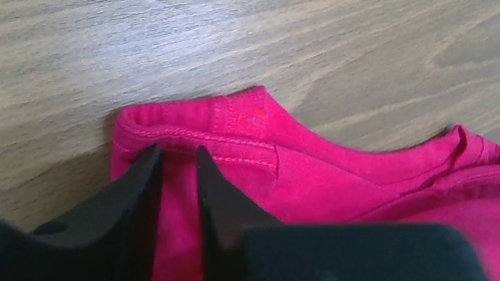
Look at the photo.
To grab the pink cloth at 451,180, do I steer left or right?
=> right
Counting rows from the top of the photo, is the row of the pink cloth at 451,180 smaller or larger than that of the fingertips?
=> larger
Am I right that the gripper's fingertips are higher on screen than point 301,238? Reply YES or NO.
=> YES
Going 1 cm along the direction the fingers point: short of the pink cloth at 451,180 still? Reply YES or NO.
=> YES
